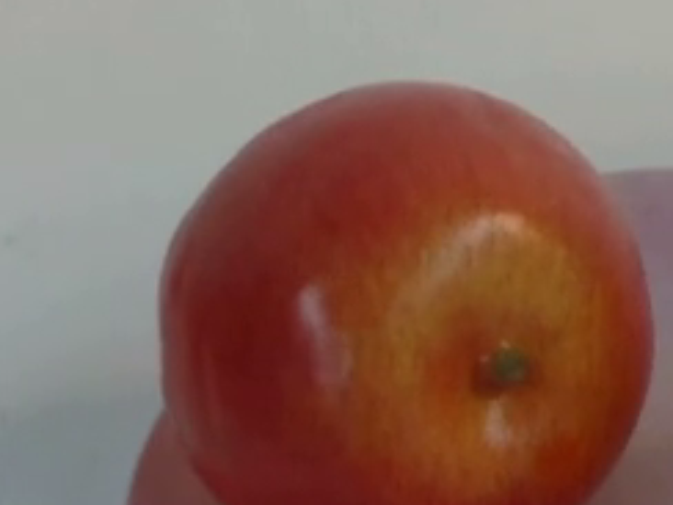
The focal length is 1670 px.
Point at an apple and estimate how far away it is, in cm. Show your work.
Pixel: (406, 327)
Edge pixels: (161, 329), (652, 329)
Apparent size = 652 - 161 = 491 px
True size: about 7.1 cm
Depth = focal length * true size / apparent size = 1670 * 7.1 / 491 = 24.1 cm
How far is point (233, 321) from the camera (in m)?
0.230
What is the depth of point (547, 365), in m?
0.229
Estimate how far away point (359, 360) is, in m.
0.223
